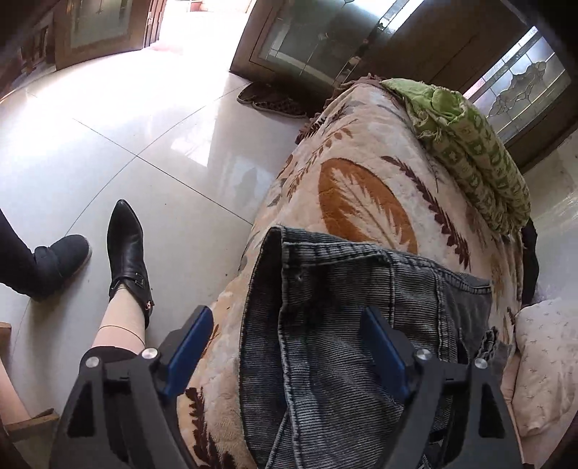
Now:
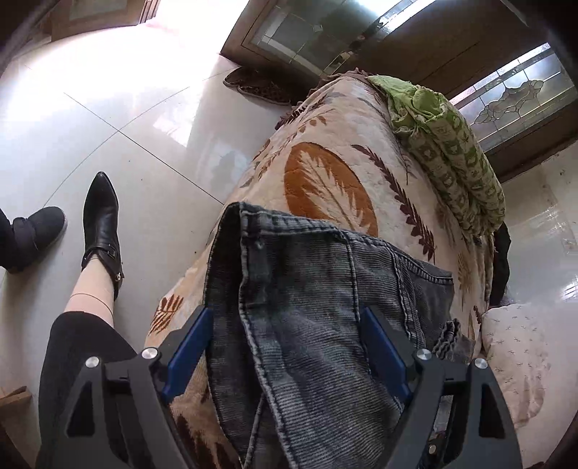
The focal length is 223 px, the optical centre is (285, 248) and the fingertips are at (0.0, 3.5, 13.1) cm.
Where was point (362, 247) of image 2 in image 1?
[405, 269]
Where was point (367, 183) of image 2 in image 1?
[402, 196]
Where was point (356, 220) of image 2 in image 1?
[395, 238]
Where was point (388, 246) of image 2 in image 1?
[432, 265]
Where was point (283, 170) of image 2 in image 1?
[316, 190]
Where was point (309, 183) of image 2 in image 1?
[346, 203]
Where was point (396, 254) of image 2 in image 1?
[439, 271]
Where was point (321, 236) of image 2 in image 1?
[364, 262]
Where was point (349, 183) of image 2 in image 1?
[385, 198]
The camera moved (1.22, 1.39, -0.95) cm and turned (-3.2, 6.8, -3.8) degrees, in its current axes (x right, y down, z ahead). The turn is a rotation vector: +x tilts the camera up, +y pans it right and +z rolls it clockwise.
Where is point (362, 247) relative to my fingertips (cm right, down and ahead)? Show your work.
In image 1: (405, 269)
Lens distortion: too large to triangulate
Estimated depth ≈ 13.3 cm
Right of the camera ≈ 4.8 cm
Down from the camera ≈ 0.0 cm
Offset = (right, down, depth) − fingertips = (4.8, 0.0, 13.3) − (0.0, 3.5, 13.1) = (4.8, -3.5, 0.2) cm
If I closed now, would that point be between the fingertips? no
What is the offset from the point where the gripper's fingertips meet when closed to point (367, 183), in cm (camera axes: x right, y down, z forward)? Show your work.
In image 1: (402, 196)
Lens distortion: large, but it mostly cancels out here
Without the rotation = (402, 196) rotated by (3.2, -6.8, 3.8) degrees = (375, 193)
Shift in y = 193 − 183 = 10 px
Pixels from centre = 193 − 248 = -55 px
Depth = (focal length × move down − pixels from centre × move ahead) ÷ shift = (223 × 1.39 − (-55) × (-0.95)) ÷ 10 = (309.97 − 52.25) ÷ 10 = 257.72 ÷ 10 = 25.8 cm
Right of the camera ≈ 10.4 cm
Down from the camera ≈ -8.2 cm
Offset = (right, down, depth) − fingertips = (10.4, -8.2, 25.8) − (0.0, 3.5, 13.1) = (10.4, -11.7, 12.7) cm
If I closed now, would that point be between the fingertips? no
